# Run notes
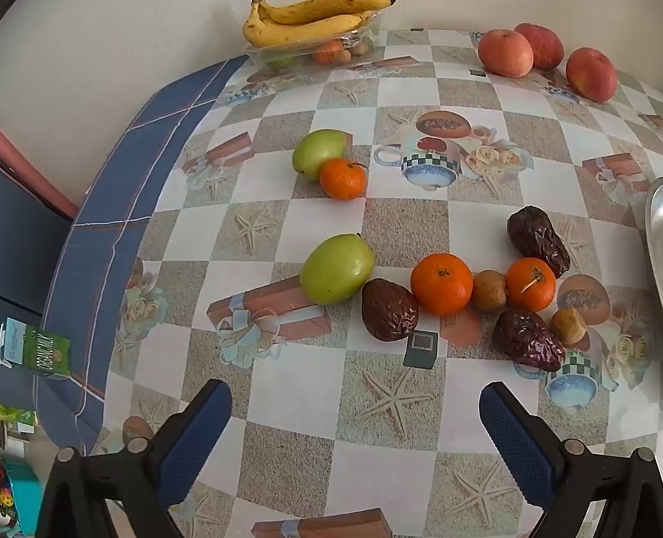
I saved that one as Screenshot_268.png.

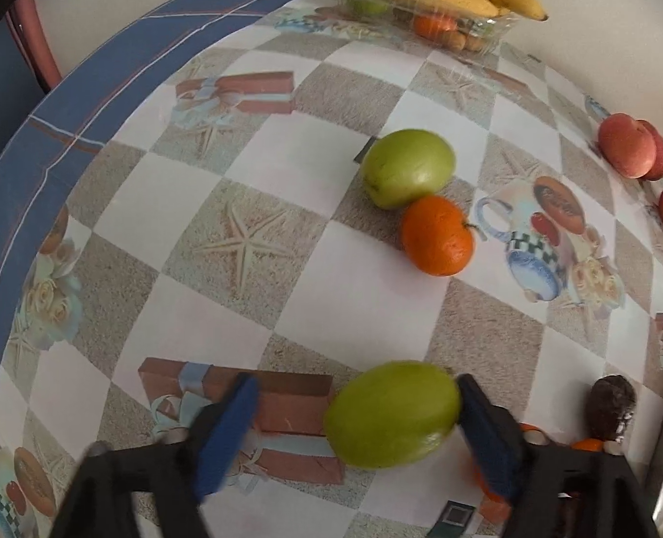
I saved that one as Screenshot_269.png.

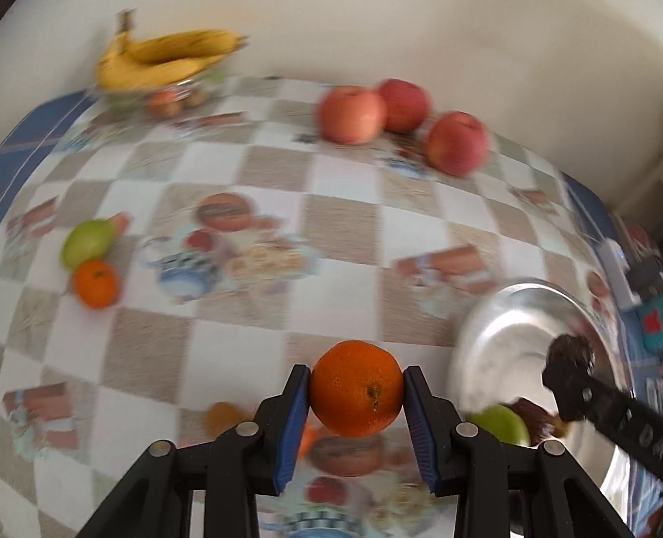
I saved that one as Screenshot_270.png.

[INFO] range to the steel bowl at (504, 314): 0.219 m
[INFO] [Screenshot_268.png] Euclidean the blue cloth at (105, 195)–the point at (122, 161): 0.071 m
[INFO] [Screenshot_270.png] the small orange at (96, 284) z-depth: 0.157 m
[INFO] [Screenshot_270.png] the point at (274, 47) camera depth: 0.335 m
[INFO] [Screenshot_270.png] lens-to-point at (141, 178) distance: 0.235 m
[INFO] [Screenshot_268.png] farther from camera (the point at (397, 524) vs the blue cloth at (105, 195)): the blue cloth at (105, 195)
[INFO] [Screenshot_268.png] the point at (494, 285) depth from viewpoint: 0.160 m
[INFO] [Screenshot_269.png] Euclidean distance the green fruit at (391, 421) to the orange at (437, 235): 0.072 m
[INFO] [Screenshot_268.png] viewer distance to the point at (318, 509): 0.147 m
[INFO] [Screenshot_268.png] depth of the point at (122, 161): 0.394 m
